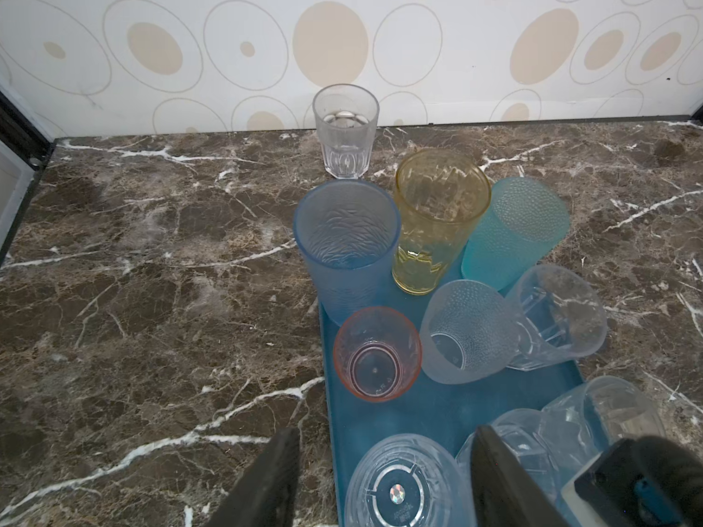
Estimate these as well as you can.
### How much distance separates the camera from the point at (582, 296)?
27.6 centimeters

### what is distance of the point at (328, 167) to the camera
45.0 centimeters

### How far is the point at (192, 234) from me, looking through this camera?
41.2 centimeters

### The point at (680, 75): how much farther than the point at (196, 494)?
23.8 centimeters

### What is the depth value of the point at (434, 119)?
55.2 centimeters

